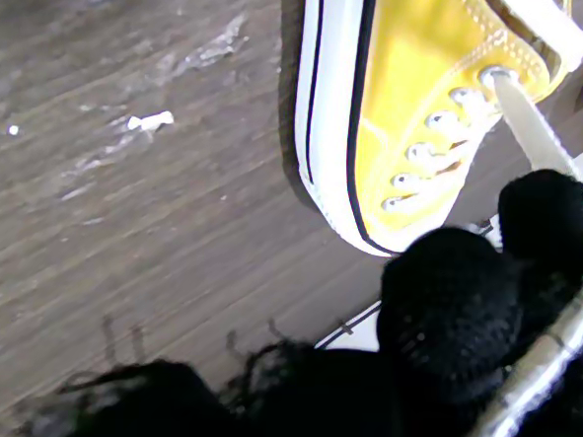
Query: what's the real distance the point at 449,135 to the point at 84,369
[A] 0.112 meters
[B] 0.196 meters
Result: B
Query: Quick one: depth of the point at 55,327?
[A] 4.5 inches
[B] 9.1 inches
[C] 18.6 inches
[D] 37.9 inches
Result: B
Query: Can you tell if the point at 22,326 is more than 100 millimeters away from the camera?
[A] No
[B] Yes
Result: B
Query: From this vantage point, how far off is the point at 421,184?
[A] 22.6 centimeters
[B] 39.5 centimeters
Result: A
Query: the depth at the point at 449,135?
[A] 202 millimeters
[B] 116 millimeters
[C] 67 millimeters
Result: A
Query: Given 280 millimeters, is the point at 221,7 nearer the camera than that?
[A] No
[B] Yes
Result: B
